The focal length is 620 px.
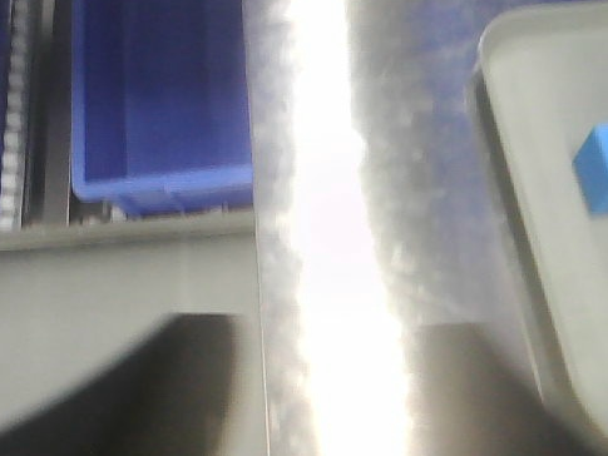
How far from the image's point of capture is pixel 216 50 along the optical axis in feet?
3.408

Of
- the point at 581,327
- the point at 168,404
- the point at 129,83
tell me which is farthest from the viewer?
the point at 129,83

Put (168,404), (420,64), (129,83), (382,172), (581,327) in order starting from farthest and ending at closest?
1. (129,83)
2. (420,64)
3. (382,172)
4. (581,327)
5. (168,404)

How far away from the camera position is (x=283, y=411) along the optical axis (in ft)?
0.938

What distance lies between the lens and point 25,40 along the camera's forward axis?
1050mm

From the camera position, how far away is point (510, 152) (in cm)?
31.6

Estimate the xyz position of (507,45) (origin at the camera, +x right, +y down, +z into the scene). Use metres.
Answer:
(0.117, -0.105, 0.354)

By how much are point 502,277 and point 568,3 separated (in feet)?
0.608

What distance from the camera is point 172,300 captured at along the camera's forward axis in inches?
42.92

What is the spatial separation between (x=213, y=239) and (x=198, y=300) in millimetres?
116

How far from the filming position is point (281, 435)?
0.925ft

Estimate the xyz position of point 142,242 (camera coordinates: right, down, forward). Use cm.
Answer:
(-29.3, 2.6, 113.9)

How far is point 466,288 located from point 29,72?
96.0 centimetres

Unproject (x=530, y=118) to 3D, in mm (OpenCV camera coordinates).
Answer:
(124, -60, 335)

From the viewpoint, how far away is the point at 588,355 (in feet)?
0.934

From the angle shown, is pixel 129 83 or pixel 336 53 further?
pixel 129 83

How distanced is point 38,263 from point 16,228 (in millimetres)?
188

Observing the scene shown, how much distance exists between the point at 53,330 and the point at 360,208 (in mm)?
901

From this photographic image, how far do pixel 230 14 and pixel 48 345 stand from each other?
25.34 inches

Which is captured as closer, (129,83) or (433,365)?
(433,365)

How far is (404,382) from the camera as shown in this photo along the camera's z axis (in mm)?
289

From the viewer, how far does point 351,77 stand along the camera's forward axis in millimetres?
356

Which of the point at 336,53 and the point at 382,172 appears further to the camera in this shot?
the point at 336,53
